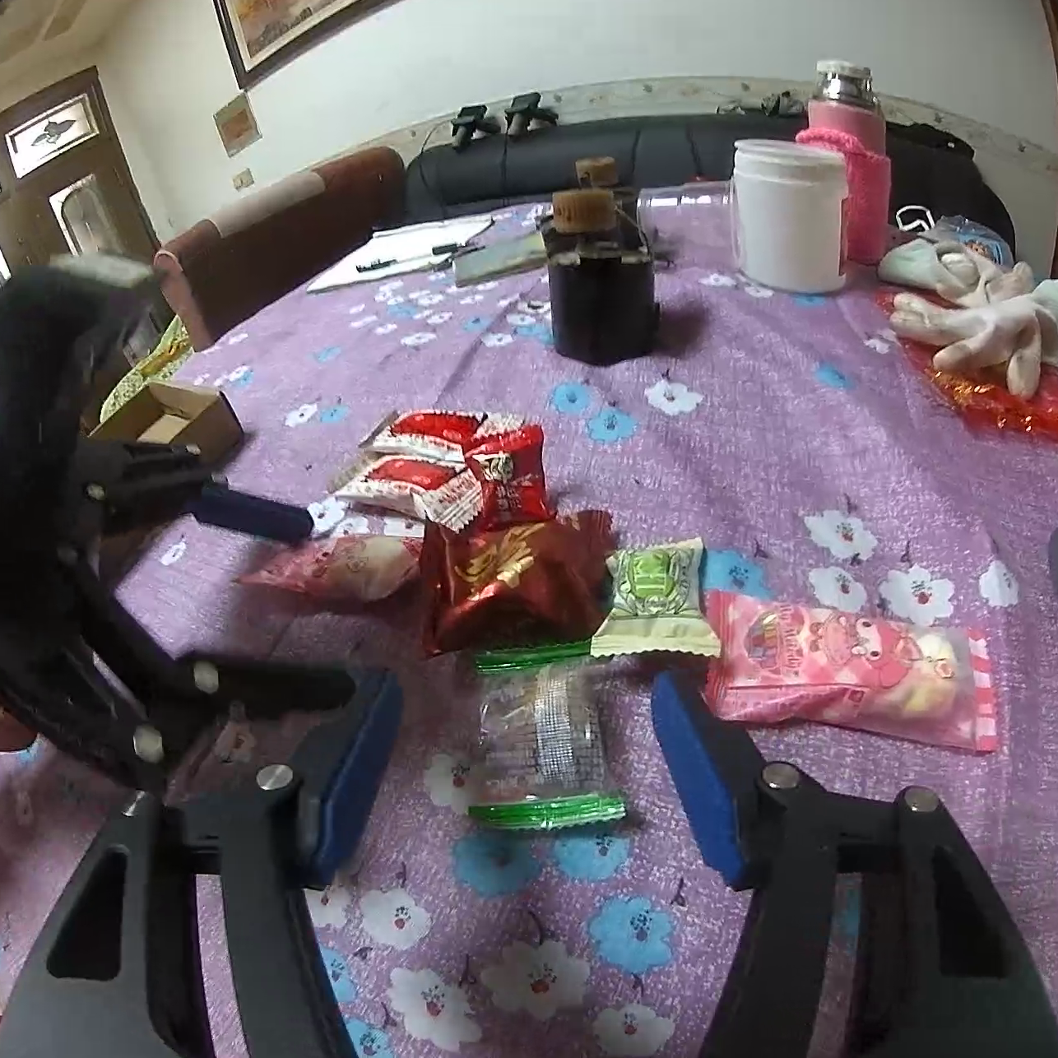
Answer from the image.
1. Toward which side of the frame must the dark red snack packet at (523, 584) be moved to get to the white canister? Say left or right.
right
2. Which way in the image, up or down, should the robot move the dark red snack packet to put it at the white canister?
up
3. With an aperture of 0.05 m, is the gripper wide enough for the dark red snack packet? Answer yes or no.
yes
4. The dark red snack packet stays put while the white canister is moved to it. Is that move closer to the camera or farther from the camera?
closer
